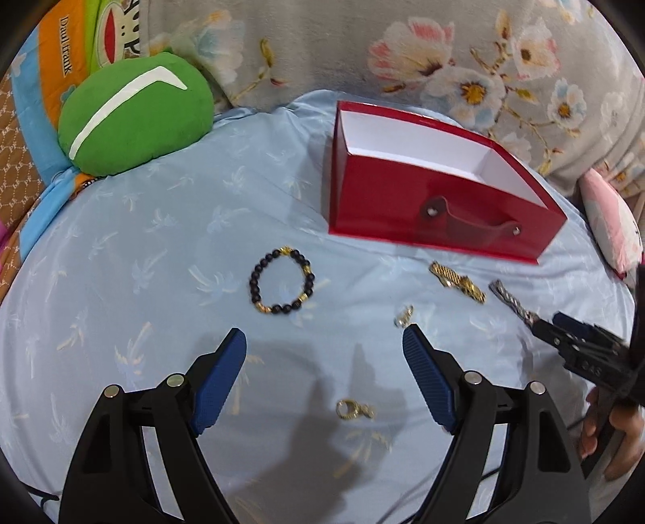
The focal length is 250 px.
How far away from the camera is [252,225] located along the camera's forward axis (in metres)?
0.255

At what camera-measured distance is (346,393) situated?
15.2 centimetres

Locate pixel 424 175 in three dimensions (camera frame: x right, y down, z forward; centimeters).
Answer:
(9.2, -7.8, 20.2)

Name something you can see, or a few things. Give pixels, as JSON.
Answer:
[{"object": "gold ring", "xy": [347, 408]}]

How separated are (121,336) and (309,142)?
1.294 feet

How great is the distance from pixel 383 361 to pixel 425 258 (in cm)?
12.5

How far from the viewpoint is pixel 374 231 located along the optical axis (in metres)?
0.257

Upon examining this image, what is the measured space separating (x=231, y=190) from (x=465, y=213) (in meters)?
0.280

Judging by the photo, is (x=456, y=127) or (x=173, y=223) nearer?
(x=173, y=223)

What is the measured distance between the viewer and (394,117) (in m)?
0.368

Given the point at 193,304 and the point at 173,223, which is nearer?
the point at 193,304

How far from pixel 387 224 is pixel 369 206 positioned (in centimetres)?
2.9

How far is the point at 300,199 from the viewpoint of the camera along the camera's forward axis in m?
0.296

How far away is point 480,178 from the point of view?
1.382ft

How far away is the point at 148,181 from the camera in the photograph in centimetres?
30.5

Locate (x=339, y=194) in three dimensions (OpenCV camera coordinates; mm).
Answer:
(17, -65, 235)

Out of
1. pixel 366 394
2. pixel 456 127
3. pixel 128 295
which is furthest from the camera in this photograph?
pixel 456 127

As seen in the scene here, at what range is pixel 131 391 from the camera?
12.4cm
